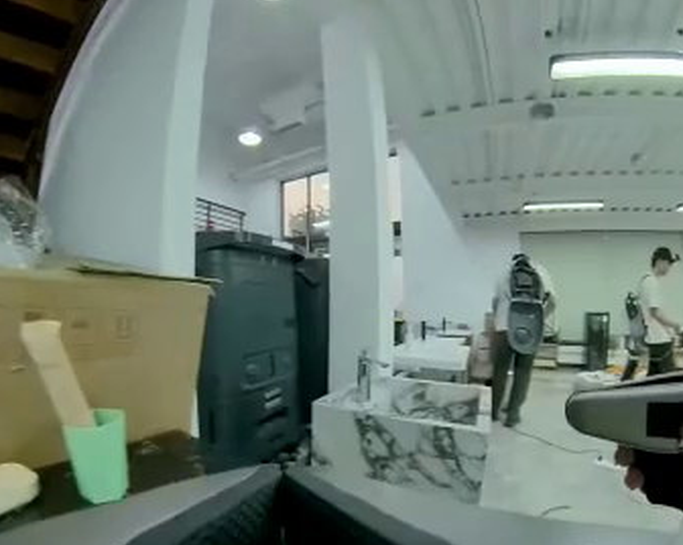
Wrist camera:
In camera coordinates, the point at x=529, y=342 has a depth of 2436 mm.
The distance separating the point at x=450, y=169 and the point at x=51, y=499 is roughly 4536 mm.
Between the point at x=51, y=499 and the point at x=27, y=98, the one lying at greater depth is the point at x=27, y=98.
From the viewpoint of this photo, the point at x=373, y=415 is 720 mm away.
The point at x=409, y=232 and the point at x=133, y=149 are 5767 mm apart.
